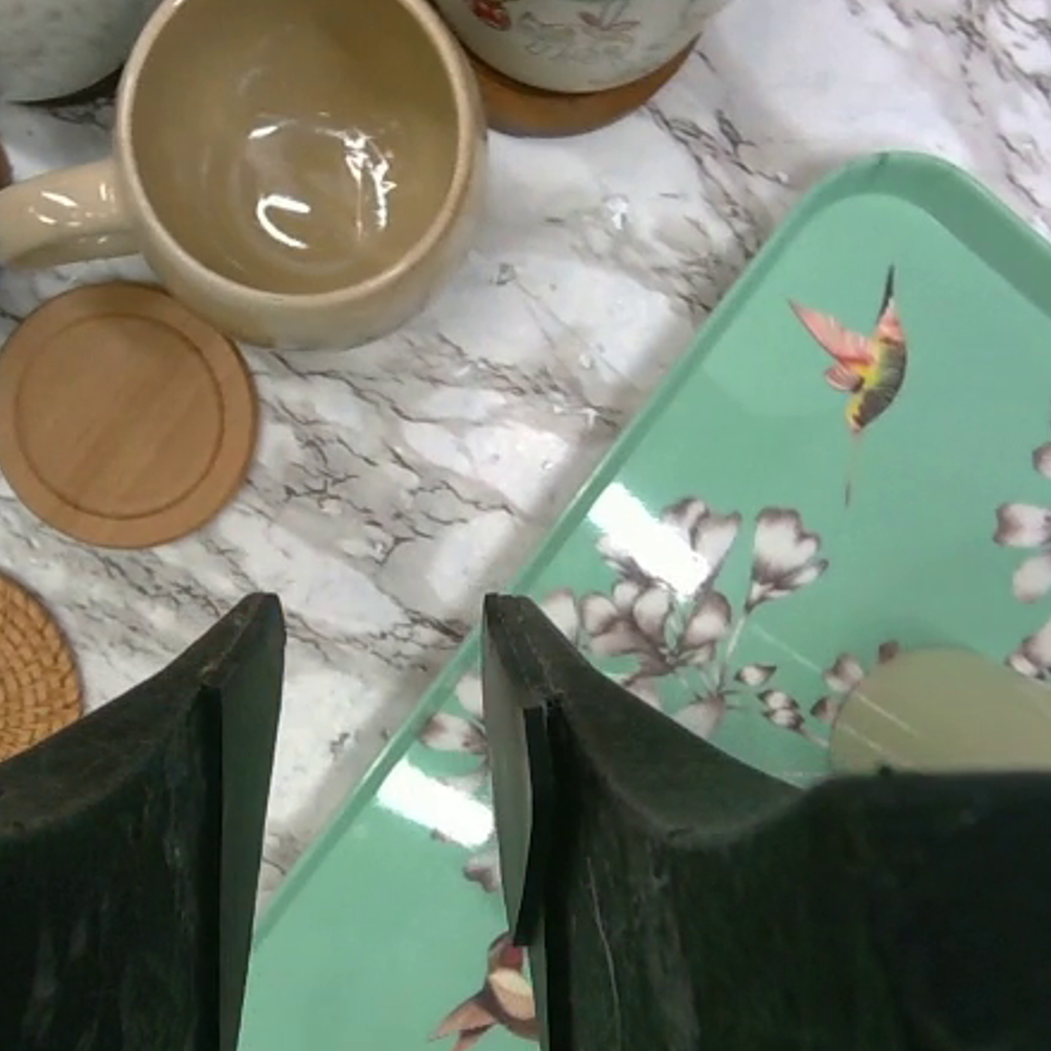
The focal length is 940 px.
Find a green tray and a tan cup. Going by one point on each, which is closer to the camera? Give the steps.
Green tray: at (1006, 526), depth ~ 34.5 cm
Tan cup: at (294, 168), depth ~ 30.7 cm
Compare the depths: 30.7 < 34.5
Answer: tan cup
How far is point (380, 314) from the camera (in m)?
0.244
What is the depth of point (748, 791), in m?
0.072
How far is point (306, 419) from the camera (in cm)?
32.8
